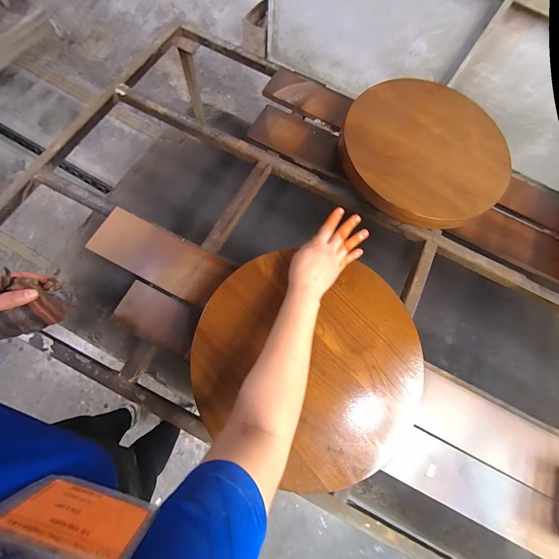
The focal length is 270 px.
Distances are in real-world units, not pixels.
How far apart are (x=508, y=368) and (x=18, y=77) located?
2821 millimetres

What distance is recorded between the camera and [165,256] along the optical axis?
0.630 metres

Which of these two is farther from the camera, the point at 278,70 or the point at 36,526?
the point at 278,70

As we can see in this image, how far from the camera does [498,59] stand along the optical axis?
48.00 inches

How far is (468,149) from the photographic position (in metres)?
0.644

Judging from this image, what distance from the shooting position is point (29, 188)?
68.4 cm

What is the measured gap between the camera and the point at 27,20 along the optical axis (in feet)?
3.931

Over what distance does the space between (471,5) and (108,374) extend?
184.5 centimetres

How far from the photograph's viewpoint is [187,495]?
0.237 meters

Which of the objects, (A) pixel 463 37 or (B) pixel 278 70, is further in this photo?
(A) pixel 463 37

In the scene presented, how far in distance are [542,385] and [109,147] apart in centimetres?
226.7

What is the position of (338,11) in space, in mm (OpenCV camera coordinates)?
(300, -1359, 1387)

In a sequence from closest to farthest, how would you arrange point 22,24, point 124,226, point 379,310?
point 379,310 < point 124,226 < point 22,24

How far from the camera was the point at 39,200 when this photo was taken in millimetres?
1416

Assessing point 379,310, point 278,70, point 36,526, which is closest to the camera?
point 36,526

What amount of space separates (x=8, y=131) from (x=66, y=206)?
1.729 feet

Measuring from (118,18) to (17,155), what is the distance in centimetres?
112.7

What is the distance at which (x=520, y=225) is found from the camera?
27.77 inches

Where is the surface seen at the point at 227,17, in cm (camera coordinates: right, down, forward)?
(-37.1, -185.9, 194.6)

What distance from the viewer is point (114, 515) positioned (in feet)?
0.696

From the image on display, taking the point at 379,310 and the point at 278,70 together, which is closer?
the point at 379,310

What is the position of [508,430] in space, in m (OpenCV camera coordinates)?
(0.480, 0.317, 0.573)

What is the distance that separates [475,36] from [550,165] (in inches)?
29.67
